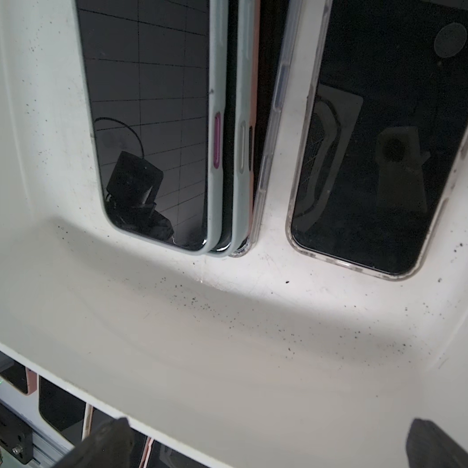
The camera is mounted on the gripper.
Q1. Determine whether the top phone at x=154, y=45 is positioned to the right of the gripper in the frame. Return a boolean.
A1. false

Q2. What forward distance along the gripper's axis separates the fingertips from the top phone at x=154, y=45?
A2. roughly 9.2 cm

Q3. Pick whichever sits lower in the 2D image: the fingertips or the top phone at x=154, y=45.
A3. the fingertips

